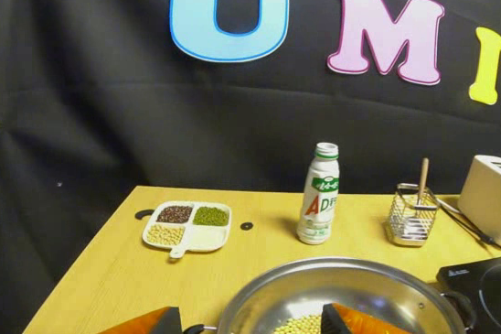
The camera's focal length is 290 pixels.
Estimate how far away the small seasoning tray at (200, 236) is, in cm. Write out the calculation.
Real size ≈ 16.4 cm
Edge pixels: (143, 230), (229, 230)
Size in the image = 229 - 143 = 86 px
Depth = focal length · real size / size in the image = 290 · 16.4 / 86 = 55.3 cm
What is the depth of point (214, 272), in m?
0.446
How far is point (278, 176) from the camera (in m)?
0.797
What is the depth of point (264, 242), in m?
0.533
